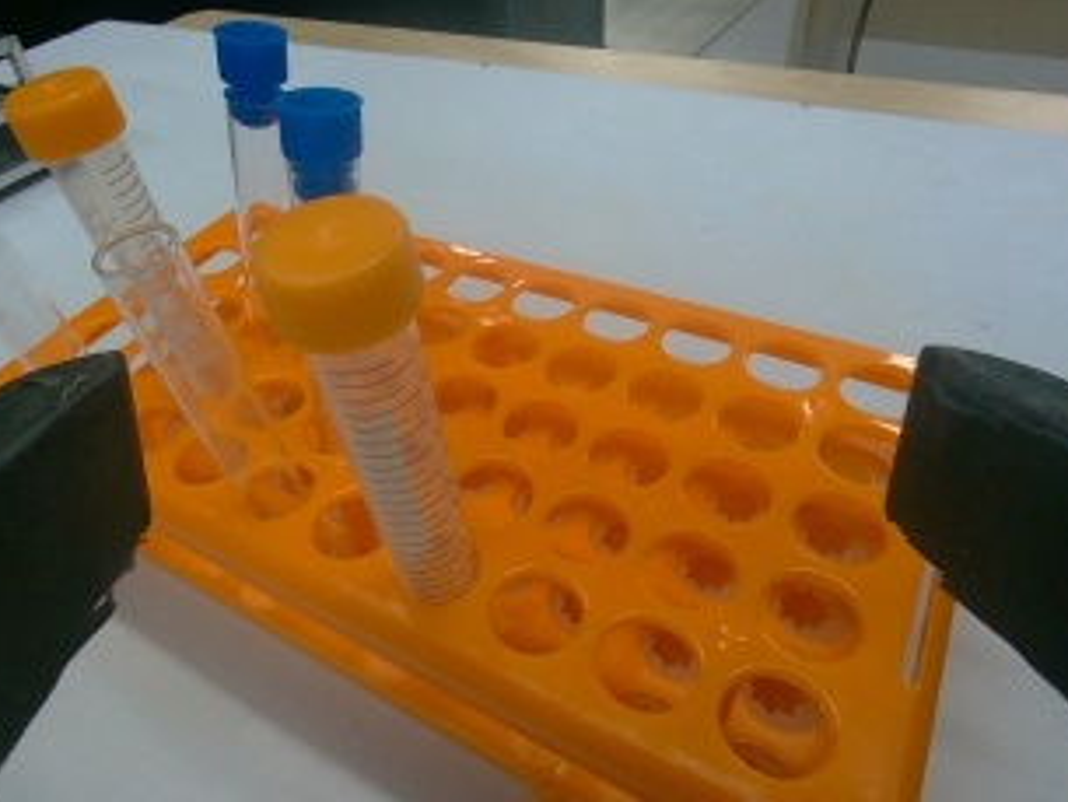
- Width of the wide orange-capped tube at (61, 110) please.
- ~20 millimeters
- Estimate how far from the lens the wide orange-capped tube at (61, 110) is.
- ~148 millimeters
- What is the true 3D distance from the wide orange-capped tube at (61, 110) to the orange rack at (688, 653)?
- ~158 millimeters
